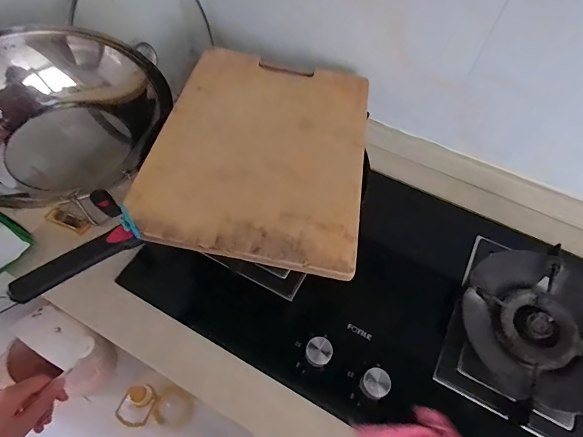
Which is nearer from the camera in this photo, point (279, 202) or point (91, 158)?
point (279, 202)

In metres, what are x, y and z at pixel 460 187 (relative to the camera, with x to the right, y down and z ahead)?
(0.343, -0.063, 0.737)

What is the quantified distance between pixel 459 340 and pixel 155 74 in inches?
24.66

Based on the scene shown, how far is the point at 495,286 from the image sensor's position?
57.1cm

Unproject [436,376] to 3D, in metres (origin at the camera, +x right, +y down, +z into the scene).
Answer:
(0.217, 0.237, 0.544)

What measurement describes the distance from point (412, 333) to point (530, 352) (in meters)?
0.164

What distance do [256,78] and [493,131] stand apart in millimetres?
539

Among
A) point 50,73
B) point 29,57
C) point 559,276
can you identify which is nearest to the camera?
point 29,57

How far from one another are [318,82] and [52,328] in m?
0.926

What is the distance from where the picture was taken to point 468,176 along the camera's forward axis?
72.4cm

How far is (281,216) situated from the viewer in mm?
476

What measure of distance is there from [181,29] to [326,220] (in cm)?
56.2

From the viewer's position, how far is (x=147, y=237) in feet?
1.397

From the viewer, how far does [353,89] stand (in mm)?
634

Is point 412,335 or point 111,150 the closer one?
point 412,335

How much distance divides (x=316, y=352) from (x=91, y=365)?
3.042 feet

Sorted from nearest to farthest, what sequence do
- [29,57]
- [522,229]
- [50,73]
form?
1. [29,57]
2. [50,73]
3. [522,229]

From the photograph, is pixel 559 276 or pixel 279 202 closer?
pixel 279 202

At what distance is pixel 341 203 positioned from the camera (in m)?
0.493

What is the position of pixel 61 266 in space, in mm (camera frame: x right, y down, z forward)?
(-265, 56, 417)

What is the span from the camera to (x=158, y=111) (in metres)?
0.618

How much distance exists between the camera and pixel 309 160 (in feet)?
1.796

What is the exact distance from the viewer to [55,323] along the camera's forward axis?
0.970m
